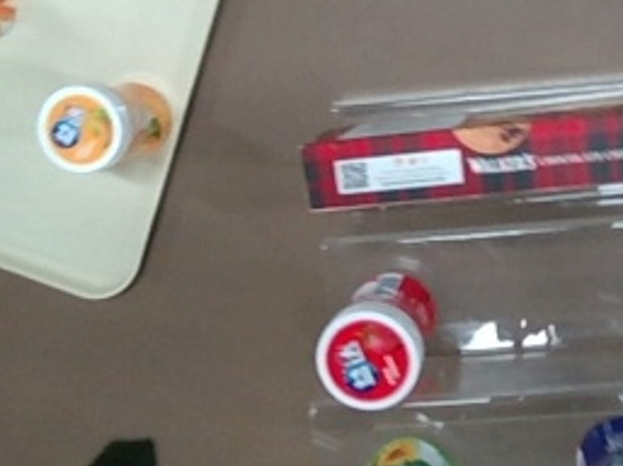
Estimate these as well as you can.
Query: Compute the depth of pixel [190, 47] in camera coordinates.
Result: 673 millimetres
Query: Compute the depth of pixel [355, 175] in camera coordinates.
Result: 547 millimetres
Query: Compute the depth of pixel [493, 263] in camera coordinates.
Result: 634 millimetres
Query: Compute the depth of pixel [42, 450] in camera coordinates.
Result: 765 millimetres
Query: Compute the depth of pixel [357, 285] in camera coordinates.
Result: 674 millimetres
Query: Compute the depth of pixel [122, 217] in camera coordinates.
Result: 711 millimetres
